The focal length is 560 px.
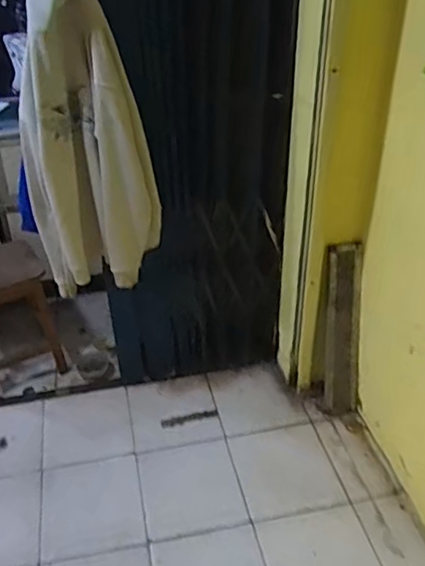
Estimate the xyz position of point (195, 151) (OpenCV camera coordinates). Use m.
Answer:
(-0.052, -0.397, 1.655)

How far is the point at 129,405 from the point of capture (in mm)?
2050

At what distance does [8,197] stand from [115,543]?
1325mm

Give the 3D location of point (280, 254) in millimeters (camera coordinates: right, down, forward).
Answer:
(232, -102, 1947)

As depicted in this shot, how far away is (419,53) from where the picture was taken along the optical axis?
1331mm

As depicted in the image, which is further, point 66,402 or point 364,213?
point 66,402

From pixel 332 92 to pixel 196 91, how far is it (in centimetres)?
37.5

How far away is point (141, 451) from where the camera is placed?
189.4 centimetres

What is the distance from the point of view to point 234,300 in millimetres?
2022

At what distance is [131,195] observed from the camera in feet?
5.13

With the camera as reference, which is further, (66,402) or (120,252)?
(66,402)

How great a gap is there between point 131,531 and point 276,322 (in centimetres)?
86.7

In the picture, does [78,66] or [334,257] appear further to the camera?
[334,257]

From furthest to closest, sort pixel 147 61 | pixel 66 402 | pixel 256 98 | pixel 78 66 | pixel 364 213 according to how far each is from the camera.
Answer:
pixel 66 402
pixel 364 213
pixel 256 98
pixel 147 61
pixel 78 66

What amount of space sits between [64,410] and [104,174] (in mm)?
938

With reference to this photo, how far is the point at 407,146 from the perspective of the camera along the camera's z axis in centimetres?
141.2

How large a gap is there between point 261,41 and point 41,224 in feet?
2.62

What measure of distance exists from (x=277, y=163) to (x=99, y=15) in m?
0.71

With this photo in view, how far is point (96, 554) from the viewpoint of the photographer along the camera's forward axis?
159.3 cm

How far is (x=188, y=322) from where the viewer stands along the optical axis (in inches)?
80.51

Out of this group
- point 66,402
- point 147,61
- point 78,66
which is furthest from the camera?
point 66,402

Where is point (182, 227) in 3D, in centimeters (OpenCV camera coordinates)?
(-9.7, -18.3, 180.8)

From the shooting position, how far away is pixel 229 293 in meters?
2.00
